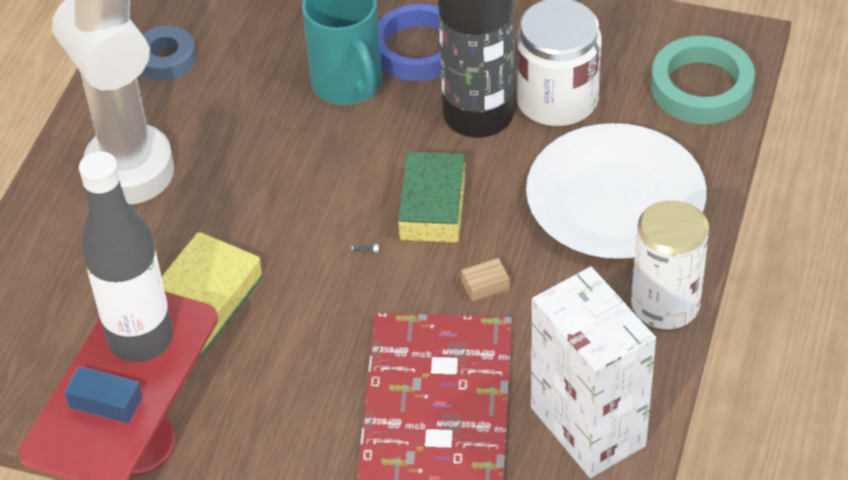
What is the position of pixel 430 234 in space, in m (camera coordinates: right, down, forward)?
(0.007, -0.006, 1.932)

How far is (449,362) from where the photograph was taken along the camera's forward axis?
1.83 metres

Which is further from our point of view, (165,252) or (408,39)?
(408,39)

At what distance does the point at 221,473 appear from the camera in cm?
177.4

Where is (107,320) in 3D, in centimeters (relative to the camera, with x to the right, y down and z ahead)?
(-27.8, 7.1, 169.5)

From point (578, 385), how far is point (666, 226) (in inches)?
7.76

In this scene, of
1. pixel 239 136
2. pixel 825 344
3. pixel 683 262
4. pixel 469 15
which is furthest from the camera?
pixel 825 344

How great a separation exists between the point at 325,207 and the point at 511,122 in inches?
8.82

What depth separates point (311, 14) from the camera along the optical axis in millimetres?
2042

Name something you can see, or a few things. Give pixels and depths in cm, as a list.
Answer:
- block (485,279): 188.5 cm

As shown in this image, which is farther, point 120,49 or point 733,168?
point 733,168

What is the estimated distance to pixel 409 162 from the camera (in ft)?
6.45

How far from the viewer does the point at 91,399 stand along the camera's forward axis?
5.511ft

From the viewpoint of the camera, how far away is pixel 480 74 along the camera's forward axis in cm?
195.8

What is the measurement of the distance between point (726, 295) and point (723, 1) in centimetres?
62.1

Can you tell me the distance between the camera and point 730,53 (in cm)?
206.3

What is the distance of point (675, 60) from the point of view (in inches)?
81.63

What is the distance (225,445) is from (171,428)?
5.3cm
